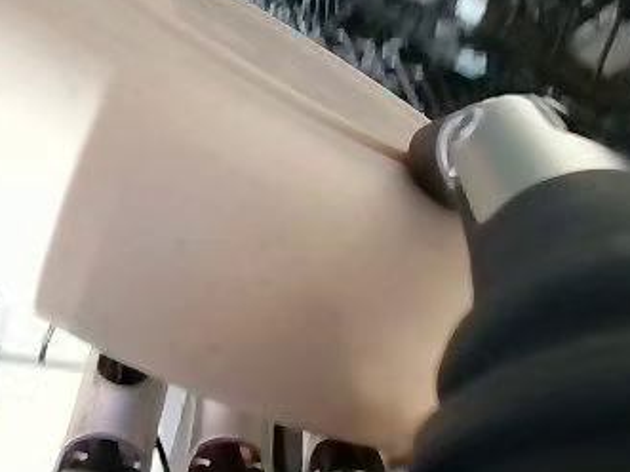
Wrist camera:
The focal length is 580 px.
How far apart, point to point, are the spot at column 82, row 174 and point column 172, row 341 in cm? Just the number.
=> 3.1
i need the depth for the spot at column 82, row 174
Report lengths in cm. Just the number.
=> 8.5
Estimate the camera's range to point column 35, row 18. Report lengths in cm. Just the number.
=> 8.1
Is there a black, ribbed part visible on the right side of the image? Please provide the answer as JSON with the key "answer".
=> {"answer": "yes"}
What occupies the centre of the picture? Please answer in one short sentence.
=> It is a smooth, beige, panel-like object.
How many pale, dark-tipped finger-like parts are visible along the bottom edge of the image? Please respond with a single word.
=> Three
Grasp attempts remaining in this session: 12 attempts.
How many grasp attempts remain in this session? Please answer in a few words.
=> 12 attempts remain
